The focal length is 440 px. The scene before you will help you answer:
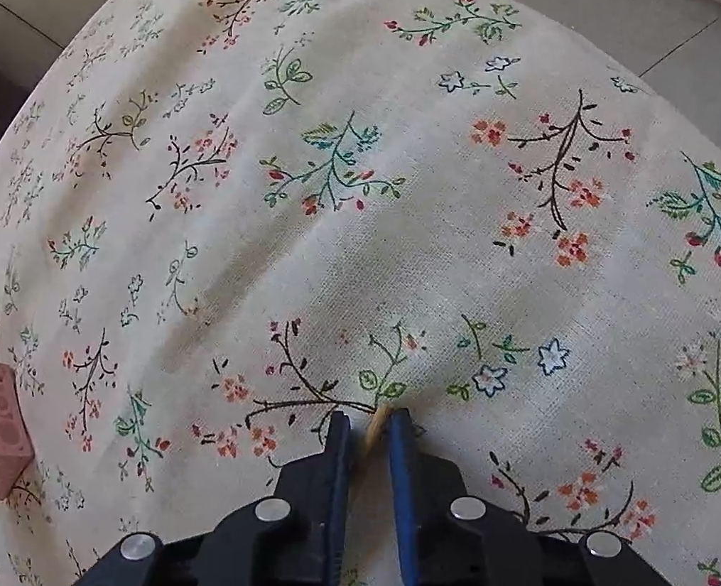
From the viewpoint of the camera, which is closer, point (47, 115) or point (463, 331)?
point (463, 331)

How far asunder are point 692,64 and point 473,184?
48.6 centimetres

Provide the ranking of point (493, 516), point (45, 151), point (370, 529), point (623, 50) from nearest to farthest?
1. point (493, 516)
2. point (370, 529)
3. point (45, 151)
4. point (623, 50)

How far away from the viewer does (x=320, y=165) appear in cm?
15.4

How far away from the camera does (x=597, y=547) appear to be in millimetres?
62

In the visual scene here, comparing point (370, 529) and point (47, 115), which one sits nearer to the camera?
point (370, 529)

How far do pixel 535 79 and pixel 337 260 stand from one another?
0.095 m

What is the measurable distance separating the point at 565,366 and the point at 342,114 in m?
0.118

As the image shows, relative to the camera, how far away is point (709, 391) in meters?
0.091

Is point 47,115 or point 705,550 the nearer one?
point 705,550

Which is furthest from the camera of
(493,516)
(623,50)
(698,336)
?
(623,50)

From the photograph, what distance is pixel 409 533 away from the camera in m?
0.075

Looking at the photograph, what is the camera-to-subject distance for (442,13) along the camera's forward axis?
0.504 ft

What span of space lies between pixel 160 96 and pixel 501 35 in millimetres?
178

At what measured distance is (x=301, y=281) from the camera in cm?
14.5

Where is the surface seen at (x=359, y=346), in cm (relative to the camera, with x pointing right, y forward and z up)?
(0.0, 13.3, -1.6)

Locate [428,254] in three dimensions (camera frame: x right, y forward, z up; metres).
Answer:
(0.021, 0.131, 0.012)

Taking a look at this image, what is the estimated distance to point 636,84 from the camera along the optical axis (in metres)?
0.121

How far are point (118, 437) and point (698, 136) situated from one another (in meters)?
0.254

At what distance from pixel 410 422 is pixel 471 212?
65 mm

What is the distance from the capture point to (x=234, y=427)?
142 millimetres

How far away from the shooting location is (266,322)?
0.480 feet

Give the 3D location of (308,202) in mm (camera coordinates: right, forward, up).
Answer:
(-18, 152, 32)
